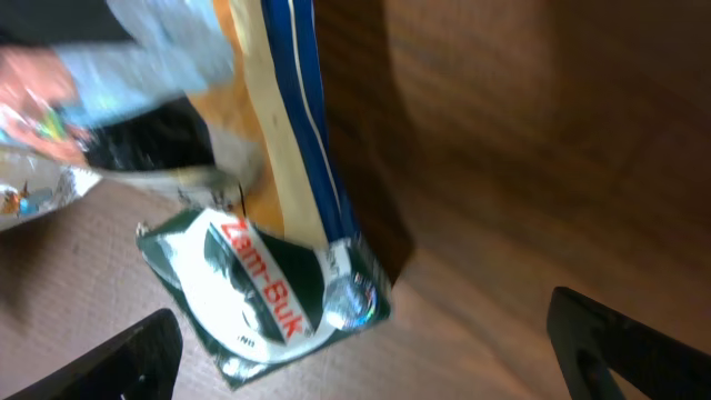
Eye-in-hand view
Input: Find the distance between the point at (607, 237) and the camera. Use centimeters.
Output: ~12.8 cm
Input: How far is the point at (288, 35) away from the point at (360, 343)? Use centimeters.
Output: ~11.2 cm
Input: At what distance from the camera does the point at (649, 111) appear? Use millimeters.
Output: ~122 mm
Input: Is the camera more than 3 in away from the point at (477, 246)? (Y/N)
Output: Y
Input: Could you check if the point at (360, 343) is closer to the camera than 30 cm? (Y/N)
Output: Y
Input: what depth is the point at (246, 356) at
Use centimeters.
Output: ~11.5 cm
